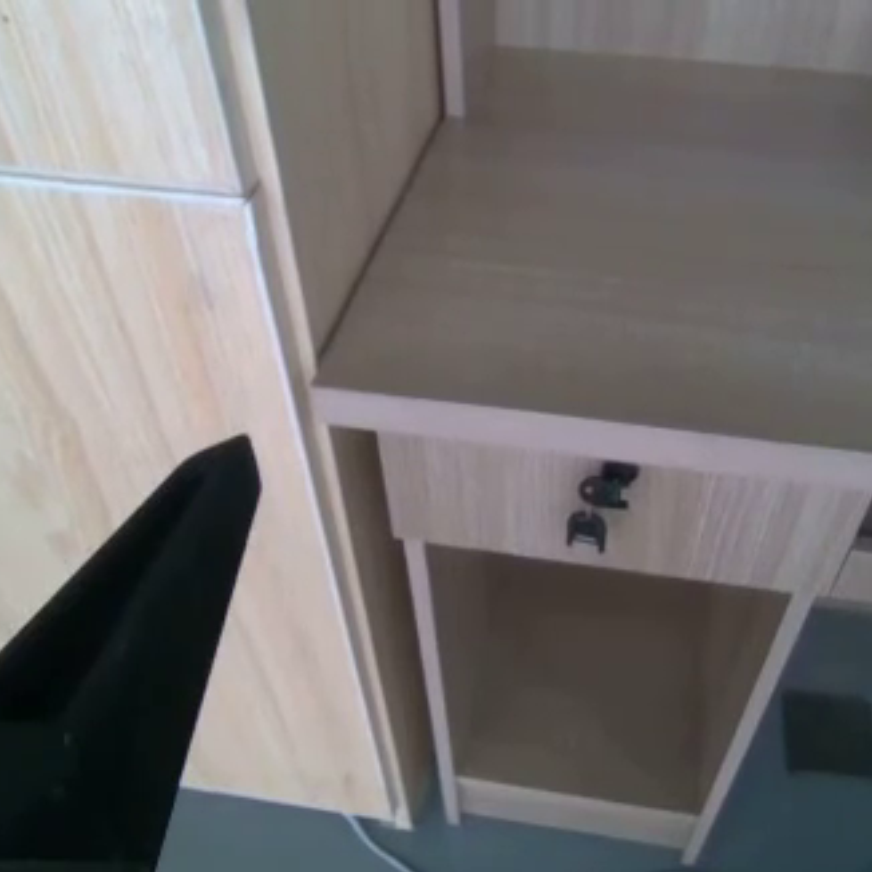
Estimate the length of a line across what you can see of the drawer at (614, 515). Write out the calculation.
True size ≈ 26.1 cm
Opposite edges: (388, 488), (815, 540)
Size in pixels = √((815 - 388)² + (540 - 488)²) = 430 px
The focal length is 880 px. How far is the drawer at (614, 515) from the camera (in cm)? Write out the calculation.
Distance from the camera = focal length × true size / size in pixels = 880 × 26.1 / 430 = 53.4 cm
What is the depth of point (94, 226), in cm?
42.1
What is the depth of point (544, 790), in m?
0.913
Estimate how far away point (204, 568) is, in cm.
10.9
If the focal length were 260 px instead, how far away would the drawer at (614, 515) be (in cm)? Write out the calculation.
Distance from the camera = focal length × true size / size in pixels = 260 × 26.1 / 430 = 15.8 cm
